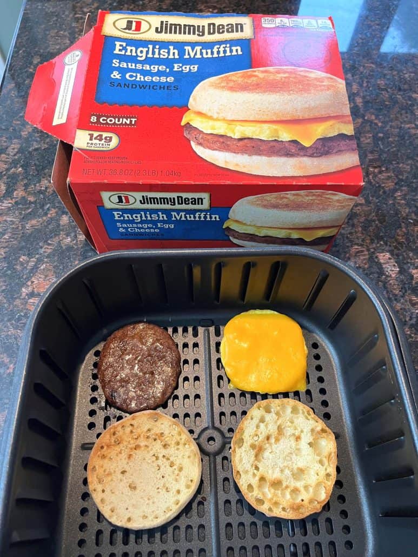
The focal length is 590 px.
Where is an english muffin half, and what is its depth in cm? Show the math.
Location: (284, 459)
Opposite edges: (268, 400), (300, 518)
Apparent span = sqrt((300 - 268)**2 + (518 - 400)**2) = 122 px
Physical span ~ 10.0 cm
Depth = focal length * physical span / apparent span = 590 * 10.0 / 122 = 48.4 cm
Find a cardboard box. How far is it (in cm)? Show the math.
Location: (201, 131)
Opposite edges: (25, 114), (355, 143)
Apparent span = sqrt((355 - 25)**2 + (143 - 114)**2) = 331 px
Physical span ~ 26.6 cm
Depth = focal length * physical span / apparent span = 590 * 26.6 / 331 = 47.4 cm
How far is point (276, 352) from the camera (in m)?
0.52
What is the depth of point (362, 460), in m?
0.49
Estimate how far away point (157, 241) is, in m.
0.51
